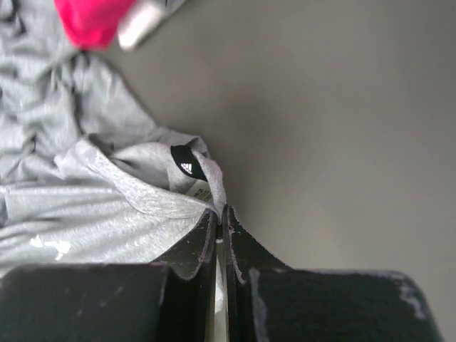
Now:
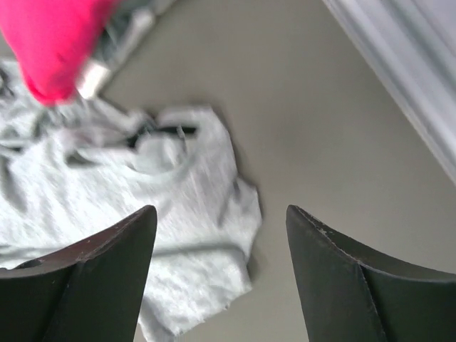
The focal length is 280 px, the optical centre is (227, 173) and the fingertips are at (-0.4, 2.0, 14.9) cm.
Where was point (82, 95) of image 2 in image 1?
[121, 42]
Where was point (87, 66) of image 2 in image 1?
[139, 5]
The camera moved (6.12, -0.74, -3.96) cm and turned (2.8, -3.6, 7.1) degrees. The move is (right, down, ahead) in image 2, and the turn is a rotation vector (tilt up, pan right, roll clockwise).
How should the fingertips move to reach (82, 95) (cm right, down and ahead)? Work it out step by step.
Same point in image 1: (121, 42)
Lens distortion: small
With the camera's turn undone = (121, 42) rotated by (-2.8, 3.6, -7.1) degrees = (129, 73)
Disparity in x = 129 − 82 = 47 px
Pixels from centre = 129 − 227 = -98 px
Depth = (focal length × move right − pixels from centre × move ahead) / disparity = (280 × 6.12 − (-98) × (-3.96)) / 47 = (1713.6 − 388.08) / 47 = 1325.52 / 47 = 28.2 cm
Right of the camera ≈ -14.9 cm
Down from the camera ≈ -7.9 cm
From the fingertips = (right, down, depth) − fingertips = (-14.9, -7.9, 28.2) − (-0.4, 2.0, 14.9) = (-14.5, -9.9, 13.3) cm
Between the fingers? no
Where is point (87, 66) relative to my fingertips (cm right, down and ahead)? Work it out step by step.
Same point in image 1: (139, 5)
Lens distortion: small
With the camera's turn undone = (139, 5) rotated by (-2.8, 3.6, -7.1) degrees = (142, 36)
Disparity in x = 142 − 87 = 55 px
Pixels from centre = 142 − 227 = -85 px
Depth = (focal length × move right − pixels from centre × move ahead) / disparity = (280 × 6.12 − (-85) × (-3.96)) / 55 = (1713.6 − 336.6) / 55 = 1377 / 55 = 25.0 cm
Right of the camera ≈ -12.7 cm
Down from the camera ≈ -9.6 cm
From the fingertips = (right, down, depth) − fingertips = (-12.7, -9.6, 25.0) − (-0.4, 2.0, 14.9) = (-12.3, -11.6, 10.1) cm
Between the fingers? no
